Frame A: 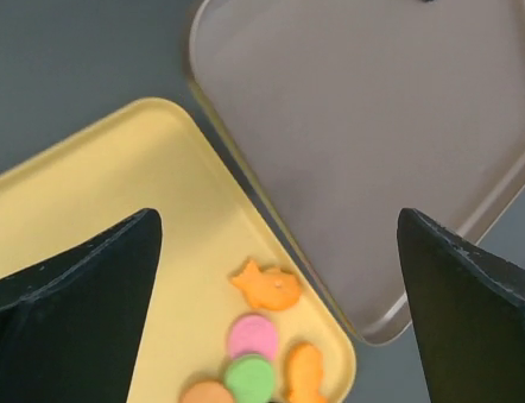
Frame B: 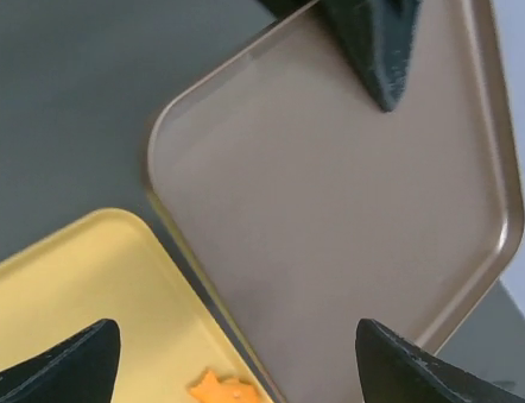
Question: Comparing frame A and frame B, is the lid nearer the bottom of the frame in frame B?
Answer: yes

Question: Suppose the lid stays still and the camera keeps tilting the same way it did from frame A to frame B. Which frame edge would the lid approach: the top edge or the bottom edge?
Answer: the bottom edge

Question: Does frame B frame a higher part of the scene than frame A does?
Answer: yes

